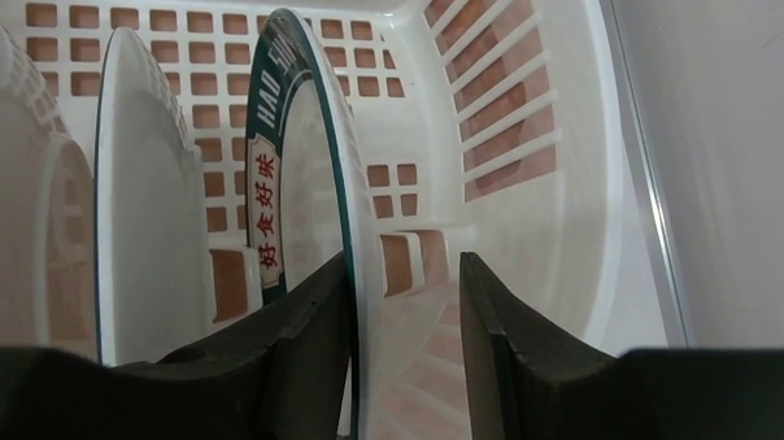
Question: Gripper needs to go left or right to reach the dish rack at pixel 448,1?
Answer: The dish rack at pixel 448,1? right.

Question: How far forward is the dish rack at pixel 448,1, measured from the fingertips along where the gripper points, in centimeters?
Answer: Approx. 23.5 centimeters.

